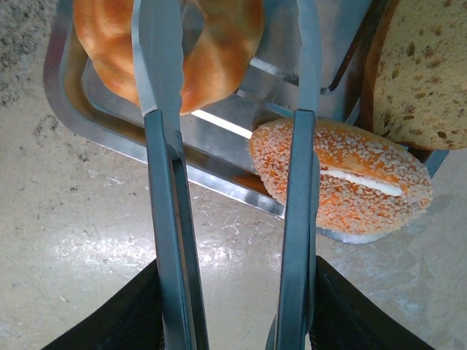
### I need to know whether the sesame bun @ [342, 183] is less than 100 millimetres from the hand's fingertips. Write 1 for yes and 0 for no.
1

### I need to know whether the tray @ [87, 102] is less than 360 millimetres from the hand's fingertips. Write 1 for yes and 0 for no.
1

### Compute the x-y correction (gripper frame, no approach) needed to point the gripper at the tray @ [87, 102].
left: 100 millimetres, then up: 28 millimetres

